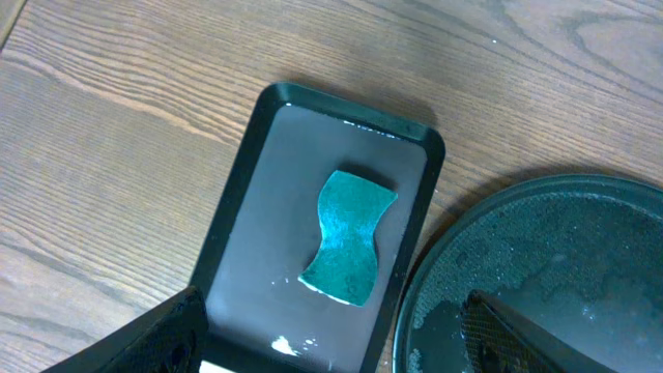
<question>left or right for the green sponge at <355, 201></question>
<answer>right</answer>
<question>left or right for the black tray at <316, 135></question>
<answer>left</answer>
